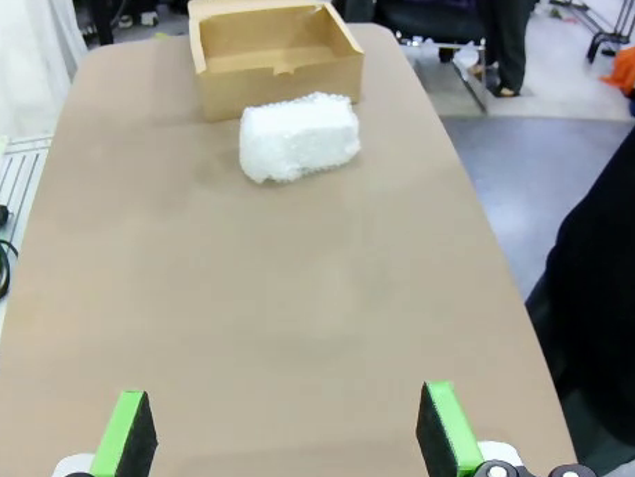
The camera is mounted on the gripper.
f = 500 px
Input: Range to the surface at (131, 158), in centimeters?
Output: Roughly 66.8 centimeters.
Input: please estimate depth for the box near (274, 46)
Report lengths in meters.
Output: 0.849 meters.
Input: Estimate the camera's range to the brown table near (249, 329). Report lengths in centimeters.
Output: 50.9 centimeters from the camera.
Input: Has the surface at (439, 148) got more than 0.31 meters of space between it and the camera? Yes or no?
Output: Yes.
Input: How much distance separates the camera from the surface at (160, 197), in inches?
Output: That's 24.5 inches.
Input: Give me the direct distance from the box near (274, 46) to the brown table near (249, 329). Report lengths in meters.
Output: I'd say 0.552 meters.
